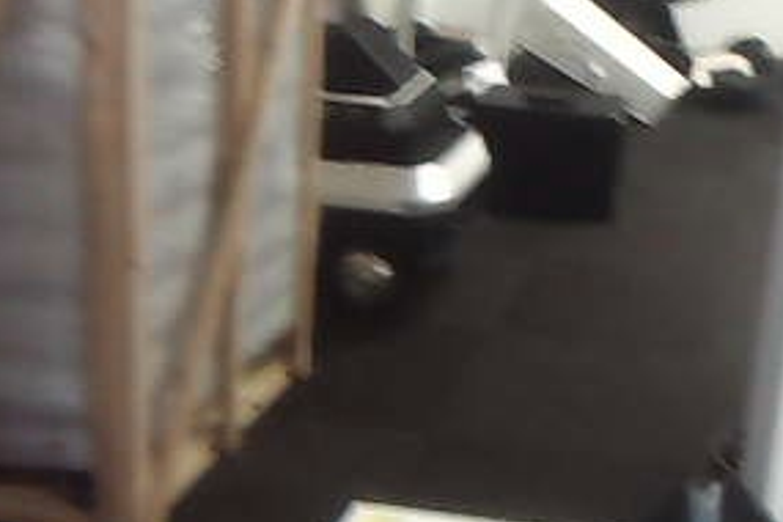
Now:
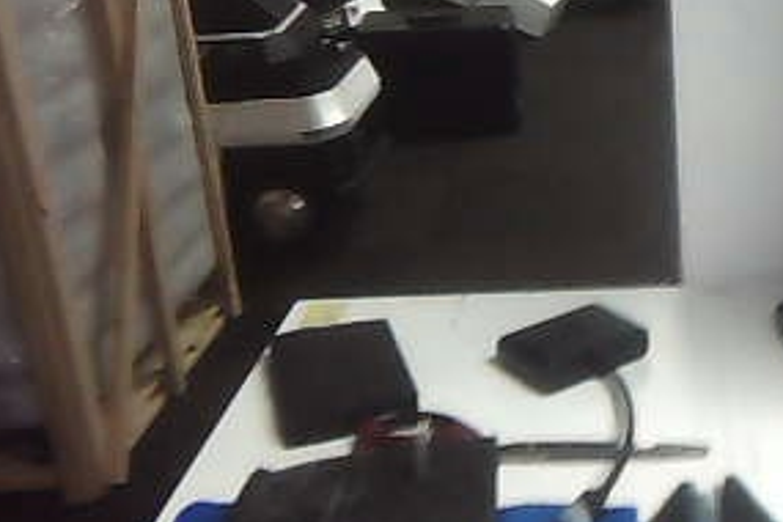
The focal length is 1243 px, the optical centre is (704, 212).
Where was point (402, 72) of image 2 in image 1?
[510, 151]
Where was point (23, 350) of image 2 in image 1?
[87, 395]
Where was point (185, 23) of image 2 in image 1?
[312, 82]
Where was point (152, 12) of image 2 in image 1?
[282, 76]
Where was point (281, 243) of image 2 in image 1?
[357, 304]
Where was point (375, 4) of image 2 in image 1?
[498, 75]
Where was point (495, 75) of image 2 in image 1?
[599, 166]
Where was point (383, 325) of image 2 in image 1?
out of view
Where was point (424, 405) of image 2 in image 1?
out of view
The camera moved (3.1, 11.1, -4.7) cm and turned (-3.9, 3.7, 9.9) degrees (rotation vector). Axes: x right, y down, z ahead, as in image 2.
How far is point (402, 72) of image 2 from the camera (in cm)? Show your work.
Same point in image 1: (510, 151)
Lens distortion: small
With the camera's turn undone = (510, 151) rotated by (3.9, -3.7, -9.9) degrees = (411, 107)
Disparity in y = 107 - 72 = 35 px
Pixels from centre = 107 - 212 = -105 px
Depth = (focal length * move down - pixels from centre * move ahead) / disparity = (1243 * 11.1 - (-105) * (-4.7)) / 35 = (13797.3 - 493.5) / 35 = 13303.8 / 35 = 380.1 cm
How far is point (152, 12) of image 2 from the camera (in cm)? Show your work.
Same point in image 1: (282, 76)
Lens distortion: small
With the camera's turn undone = (282, 76) rotated by (3.9, -3.7, -9.9) degrees = (162, 70)
Disparity in y = 70 - 12 = 58 px
Pixels from centre = 70 - 212 = -142 px
Depth = (focal length * move down - pixels from centre * move ahead) / disparity = (1243 * 11.1 - (-142) * (-4.7)) / 58 = (13797.3 - 667.4) / 58 = 13129.9 / 58 = 226.4 cm
